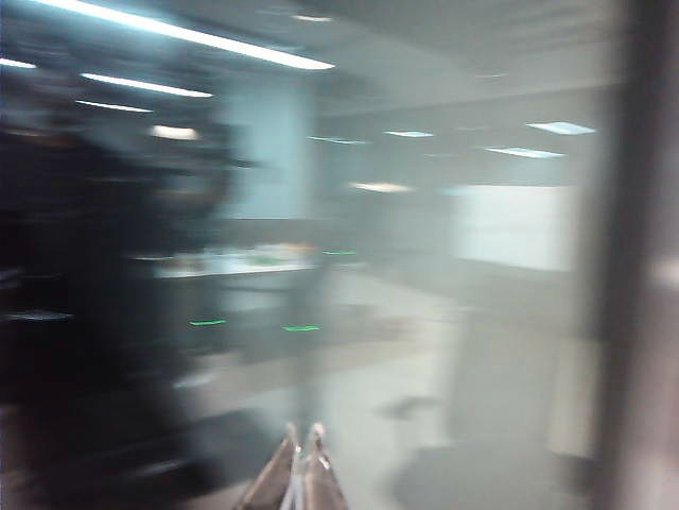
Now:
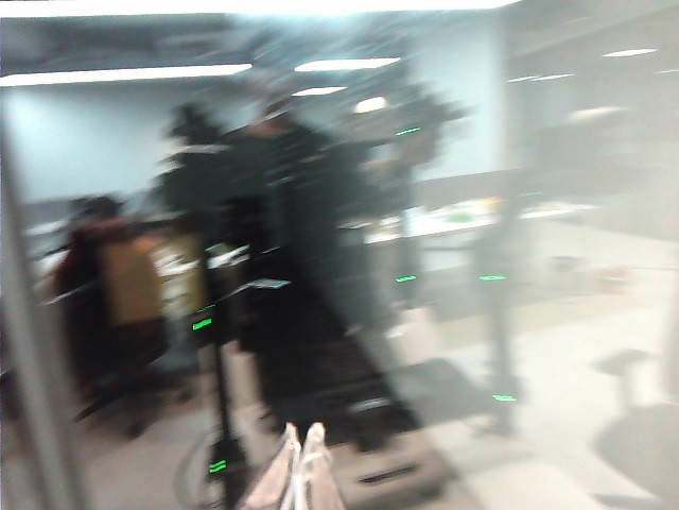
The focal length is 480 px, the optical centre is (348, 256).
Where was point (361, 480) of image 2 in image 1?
out of view
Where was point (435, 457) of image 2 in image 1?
out of view
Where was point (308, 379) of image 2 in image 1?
[75, 437]
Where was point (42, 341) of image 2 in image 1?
out of view
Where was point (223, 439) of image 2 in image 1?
out of view
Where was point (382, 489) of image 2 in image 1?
out of view
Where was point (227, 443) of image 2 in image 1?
out of view
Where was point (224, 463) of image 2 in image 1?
out of view
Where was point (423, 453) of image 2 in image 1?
out of view
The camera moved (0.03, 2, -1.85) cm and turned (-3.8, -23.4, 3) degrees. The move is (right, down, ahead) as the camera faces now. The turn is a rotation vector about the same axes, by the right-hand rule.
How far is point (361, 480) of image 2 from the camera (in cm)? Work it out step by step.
Same point in image 1: out of view, so can't triangulate
Depth ≈ 102.2 cm
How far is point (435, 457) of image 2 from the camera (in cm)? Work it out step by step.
Same point in image 1: out of view, so can't triangulate
Depth ≈ 107.7 cm
